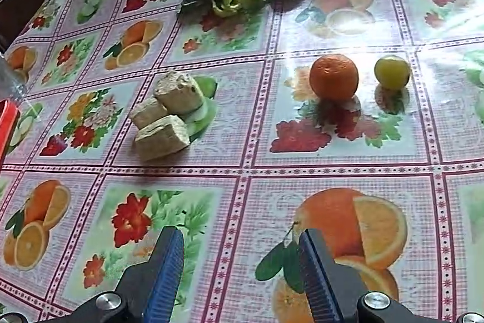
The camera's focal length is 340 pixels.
A grasp on the orange seen at <332, 75> requires a jaw opening of about 3 cm.
As far as I can tell, the orange seen at <332, 75> is 22 cm from the camera.
